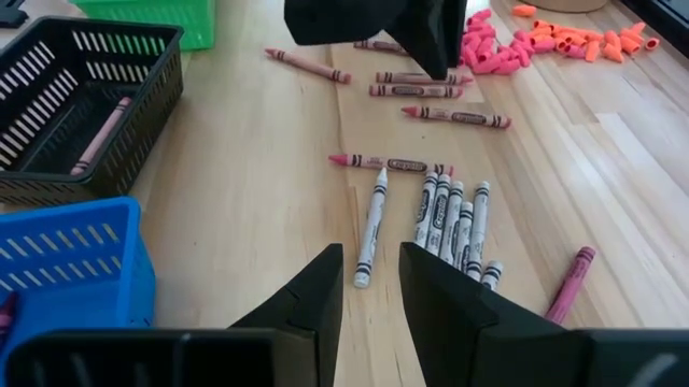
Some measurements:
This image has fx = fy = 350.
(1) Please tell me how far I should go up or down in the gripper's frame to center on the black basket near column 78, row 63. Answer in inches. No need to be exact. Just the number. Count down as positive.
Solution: -2
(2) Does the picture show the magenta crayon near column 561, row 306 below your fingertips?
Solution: Yes.
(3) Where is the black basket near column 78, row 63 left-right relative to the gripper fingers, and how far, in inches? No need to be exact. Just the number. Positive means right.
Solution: -9
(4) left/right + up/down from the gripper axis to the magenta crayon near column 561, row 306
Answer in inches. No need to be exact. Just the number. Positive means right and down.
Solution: (+5, +3)
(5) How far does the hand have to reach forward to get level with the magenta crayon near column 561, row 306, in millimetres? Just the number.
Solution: 68
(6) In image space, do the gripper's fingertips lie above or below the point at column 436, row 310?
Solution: Above.
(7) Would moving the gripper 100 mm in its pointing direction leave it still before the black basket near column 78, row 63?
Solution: Yes.
